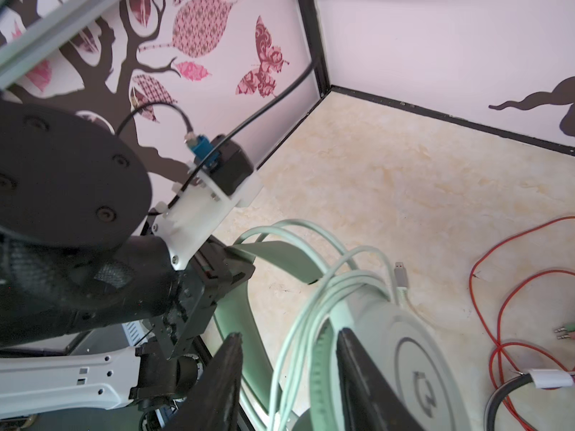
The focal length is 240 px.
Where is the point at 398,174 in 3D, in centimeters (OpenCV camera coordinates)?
(24.9, -8.8, 54.1)

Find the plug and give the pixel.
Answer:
(400, 274)

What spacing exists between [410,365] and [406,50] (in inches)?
25.34

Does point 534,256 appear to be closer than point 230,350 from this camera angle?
No

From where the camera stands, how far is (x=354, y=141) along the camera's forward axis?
62.9cm

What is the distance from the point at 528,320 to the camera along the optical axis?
360 mm

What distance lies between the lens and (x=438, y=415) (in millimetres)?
131

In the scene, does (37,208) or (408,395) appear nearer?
(37,208)

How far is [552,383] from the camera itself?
286 mm

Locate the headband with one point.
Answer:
[274, 257]

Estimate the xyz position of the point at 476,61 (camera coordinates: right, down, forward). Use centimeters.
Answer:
(38.6, -29.5, 47.8)

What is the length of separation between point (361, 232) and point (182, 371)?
407 mm

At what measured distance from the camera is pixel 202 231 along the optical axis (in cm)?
17.9

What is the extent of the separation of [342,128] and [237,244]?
0.545 meters

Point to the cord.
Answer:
(311, 318)

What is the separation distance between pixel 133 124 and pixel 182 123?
0.103 m

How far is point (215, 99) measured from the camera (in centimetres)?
59.2

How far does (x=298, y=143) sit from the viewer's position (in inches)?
27.38

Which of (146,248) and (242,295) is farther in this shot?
(242,295)

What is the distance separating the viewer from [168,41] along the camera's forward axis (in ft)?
1.540
